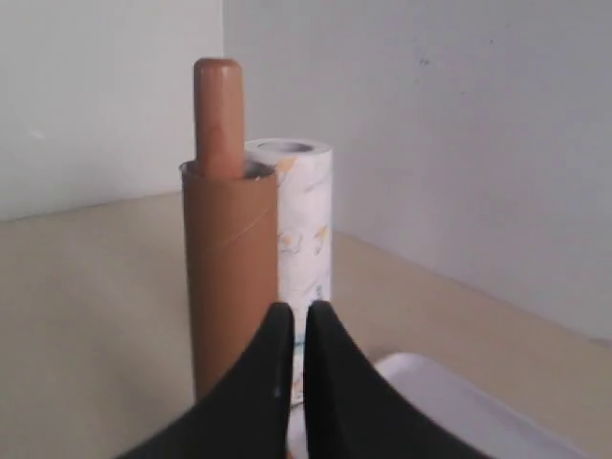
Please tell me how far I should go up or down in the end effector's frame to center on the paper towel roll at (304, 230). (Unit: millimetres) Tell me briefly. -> Move the gripper 85 millimeters down.
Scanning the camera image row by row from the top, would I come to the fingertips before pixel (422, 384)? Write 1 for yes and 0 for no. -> 1.
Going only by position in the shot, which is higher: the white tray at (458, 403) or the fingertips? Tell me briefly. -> In the shot, the fingertips appear higher than the white tray at (458, 403).
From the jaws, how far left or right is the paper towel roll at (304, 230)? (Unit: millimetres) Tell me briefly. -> Probably 4 millimeters right.
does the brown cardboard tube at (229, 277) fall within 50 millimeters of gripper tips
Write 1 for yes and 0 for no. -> 0
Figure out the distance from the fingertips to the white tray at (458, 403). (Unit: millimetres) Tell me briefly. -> Around 407 millimeters, I'd say.
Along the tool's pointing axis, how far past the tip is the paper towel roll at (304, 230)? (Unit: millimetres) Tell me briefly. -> 267 millimeters in the pointing direction.
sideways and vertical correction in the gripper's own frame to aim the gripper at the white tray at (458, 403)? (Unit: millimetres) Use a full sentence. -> It's 154 millimeters right and 267 millimeters down in the gripper's frame.
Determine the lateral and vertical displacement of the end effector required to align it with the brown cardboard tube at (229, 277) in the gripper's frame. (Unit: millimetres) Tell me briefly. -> The gripper should go 37 millimeters left and 44 millimeters down.
